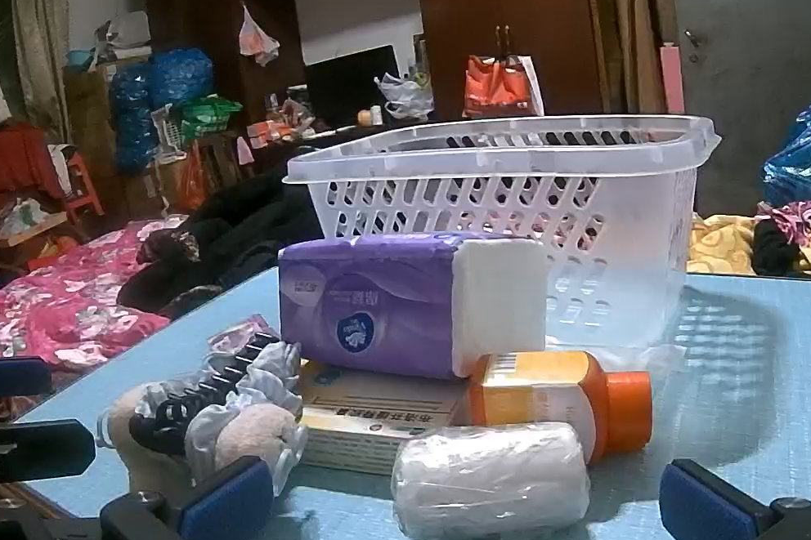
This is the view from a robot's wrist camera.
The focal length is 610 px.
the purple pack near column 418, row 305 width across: 2.6 inches
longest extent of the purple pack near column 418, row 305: 5.7 inches
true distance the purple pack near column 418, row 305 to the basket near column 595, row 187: 4.6 inches
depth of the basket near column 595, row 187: 12.5 inches
